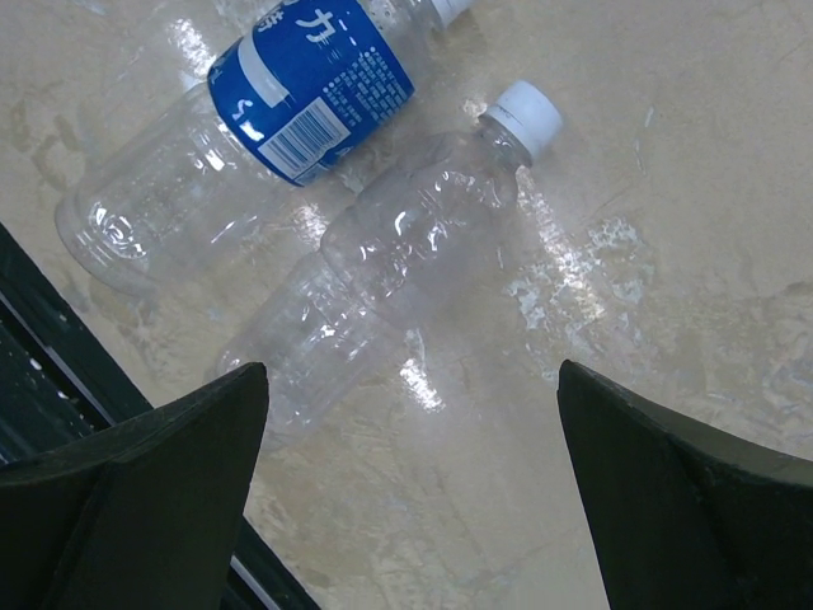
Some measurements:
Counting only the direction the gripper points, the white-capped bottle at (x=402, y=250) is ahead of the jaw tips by 8 cm.
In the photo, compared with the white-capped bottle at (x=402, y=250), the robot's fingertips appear lower.
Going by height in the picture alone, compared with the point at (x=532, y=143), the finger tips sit lower.
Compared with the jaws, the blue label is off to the left.
